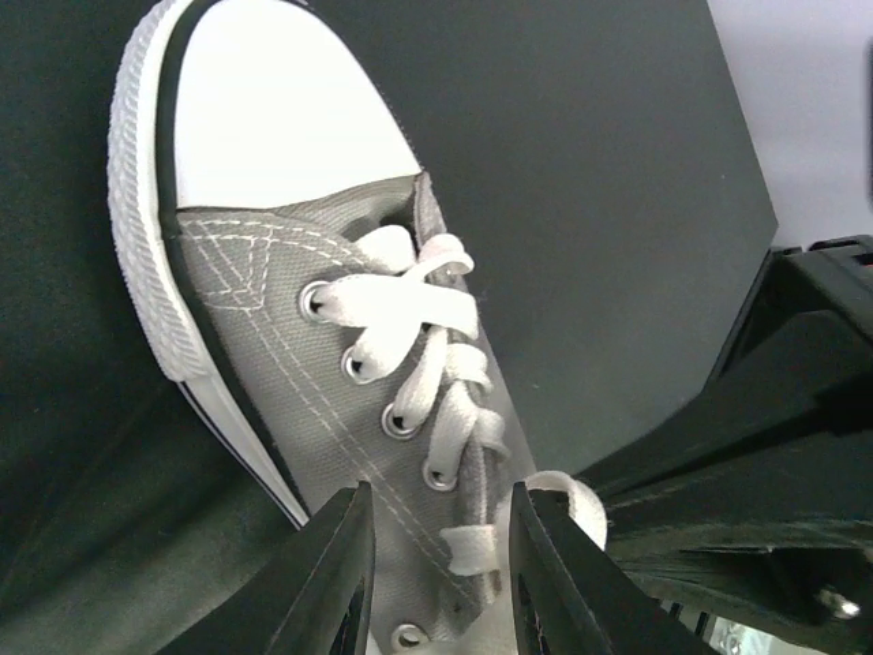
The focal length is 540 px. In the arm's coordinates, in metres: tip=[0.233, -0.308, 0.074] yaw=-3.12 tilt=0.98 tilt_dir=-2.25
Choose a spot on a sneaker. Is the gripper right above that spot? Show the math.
Sneaker: at (295, 269)
Spot straight below the gripper: (271, 497)
Error right in the image ~ -0.020 m, after correcting for the viewing angle (in raw pixels, the point is right of the landing spot)
Error up in the image ~ 0.048 m
Image right, in the arm's axes = (cos(yaw), sin(yaw)) = (cos(-3.12), sin(-3.12)) = (-1.000, -0.022)
Image up, in the arm's axes = (-sin(yaw), cos(yaw)) = (0.022, -1.000)
Move = error right * image right + error up * image up = -0.020 * (-1.000, -0.022) + 0.048 * (0.022, -1.000) = (0.021, -0.048) m
New position = tip + move = (0.233, -0.308) + (0.021, -0.048) = (0.254, -0.356) m
Length of the move = sqrt(0.021**2 + (-0.048)**2) = 0.052 m
Lined up (within 0.02 m)? 0.052 >= 0.02, so no
